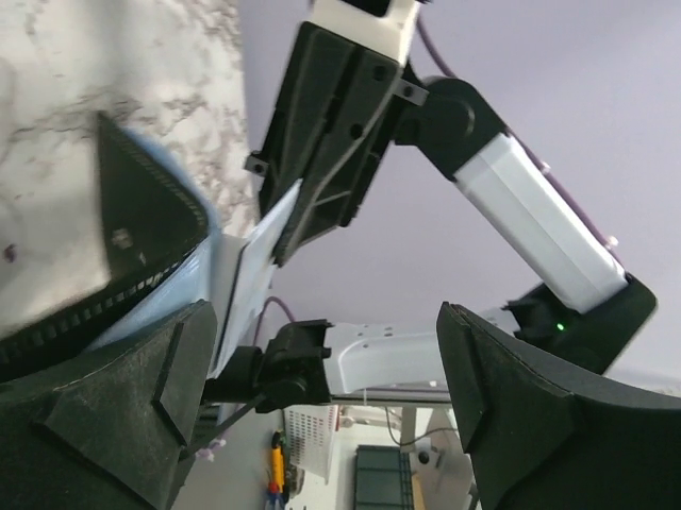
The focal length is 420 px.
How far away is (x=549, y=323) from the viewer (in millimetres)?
398

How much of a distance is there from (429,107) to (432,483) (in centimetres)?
83.2

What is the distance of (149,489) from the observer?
0.101m

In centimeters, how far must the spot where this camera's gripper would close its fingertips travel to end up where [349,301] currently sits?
61.7

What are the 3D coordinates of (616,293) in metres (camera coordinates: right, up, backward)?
(0.236, -0.029, -0.358)

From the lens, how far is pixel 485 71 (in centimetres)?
59.4

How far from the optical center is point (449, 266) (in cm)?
72.1

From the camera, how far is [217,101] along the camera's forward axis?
50.2cm

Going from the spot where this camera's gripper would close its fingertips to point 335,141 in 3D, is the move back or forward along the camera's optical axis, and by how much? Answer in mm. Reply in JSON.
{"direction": "forward", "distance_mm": 66}

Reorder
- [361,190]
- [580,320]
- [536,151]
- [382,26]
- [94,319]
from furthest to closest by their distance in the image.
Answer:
[536,151] > [580,320] > [361,190] > [382,26] > [94,319]

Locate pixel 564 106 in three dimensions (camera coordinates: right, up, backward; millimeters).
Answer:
(320, 223, -600)

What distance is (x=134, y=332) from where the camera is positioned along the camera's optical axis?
11.5 cm

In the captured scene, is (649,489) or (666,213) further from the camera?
(666,213)

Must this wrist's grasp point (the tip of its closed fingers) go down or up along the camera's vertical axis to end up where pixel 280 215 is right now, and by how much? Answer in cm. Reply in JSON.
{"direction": "up", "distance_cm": 3.8}

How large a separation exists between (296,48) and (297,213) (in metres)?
0.096

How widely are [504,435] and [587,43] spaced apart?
656mm

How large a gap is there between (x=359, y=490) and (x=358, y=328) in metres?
2.351

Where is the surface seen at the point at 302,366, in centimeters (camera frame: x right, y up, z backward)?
(-4.1, -10.5, -41.4)

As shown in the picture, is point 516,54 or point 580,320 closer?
point 580,320

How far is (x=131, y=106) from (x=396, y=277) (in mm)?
512

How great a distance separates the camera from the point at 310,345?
0.432 meters

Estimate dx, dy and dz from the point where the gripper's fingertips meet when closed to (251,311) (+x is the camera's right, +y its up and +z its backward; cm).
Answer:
(-4.1, -0.8, -6.5)

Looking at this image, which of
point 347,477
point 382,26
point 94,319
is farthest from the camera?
point 347,477

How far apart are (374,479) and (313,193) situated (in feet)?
8.701

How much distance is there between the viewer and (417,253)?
2.352ft

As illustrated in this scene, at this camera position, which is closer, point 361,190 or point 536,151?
point 361,190

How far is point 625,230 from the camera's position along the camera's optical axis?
2.170ft
